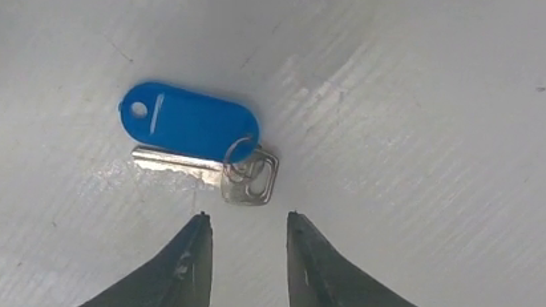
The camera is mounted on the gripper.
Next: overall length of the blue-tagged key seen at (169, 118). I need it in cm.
That's around 5.0 cm.
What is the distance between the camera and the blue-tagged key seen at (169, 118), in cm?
Around 18.0 cm.
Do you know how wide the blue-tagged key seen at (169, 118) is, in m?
Best guess: 0.022 m.
